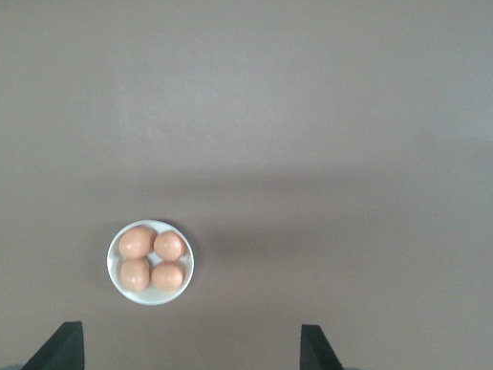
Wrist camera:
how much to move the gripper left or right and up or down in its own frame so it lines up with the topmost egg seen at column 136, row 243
Left: 10.0 centimetres, down: 4.1 centimetres.
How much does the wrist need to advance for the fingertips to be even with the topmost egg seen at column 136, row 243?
33.6 centimetres.
